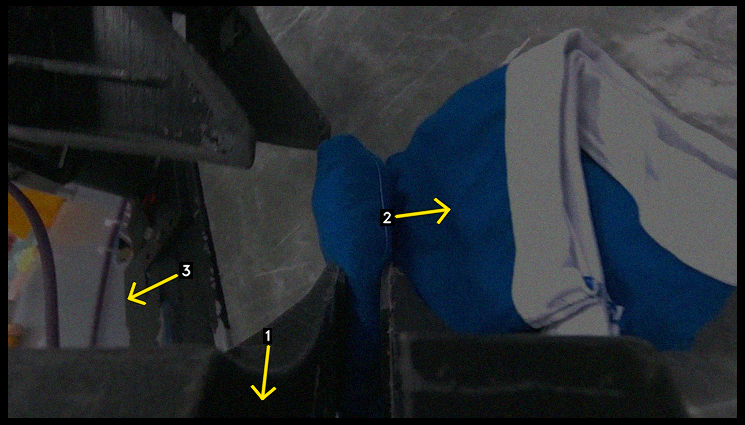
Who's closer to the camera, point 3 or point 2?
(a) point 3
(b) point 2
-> b
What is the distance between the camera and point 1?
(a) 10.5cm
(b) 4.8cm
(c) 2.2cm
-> b
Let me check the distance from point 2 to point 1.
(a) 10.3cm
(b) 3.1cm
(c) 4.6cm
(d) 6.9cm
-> a
